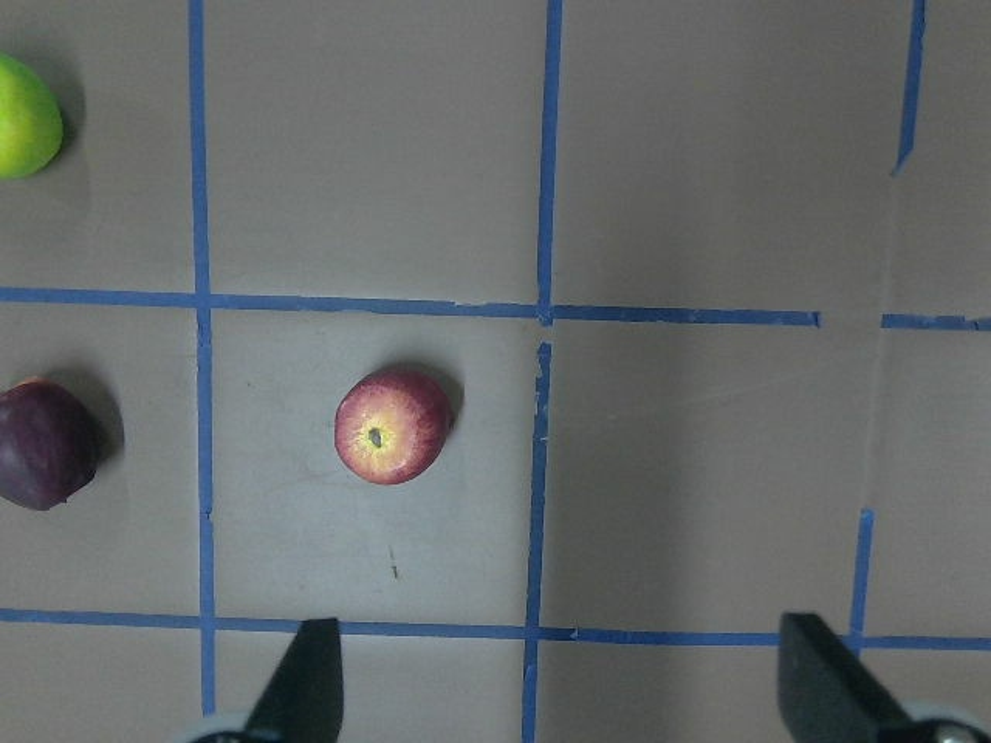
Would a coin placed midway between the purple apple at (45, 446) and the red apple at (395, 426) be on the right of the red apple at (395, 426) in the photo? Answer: no
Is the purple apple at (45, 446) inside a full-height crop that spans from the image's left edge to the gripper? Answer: yes
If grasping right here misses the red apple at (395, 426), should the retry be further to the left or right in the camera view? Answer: left
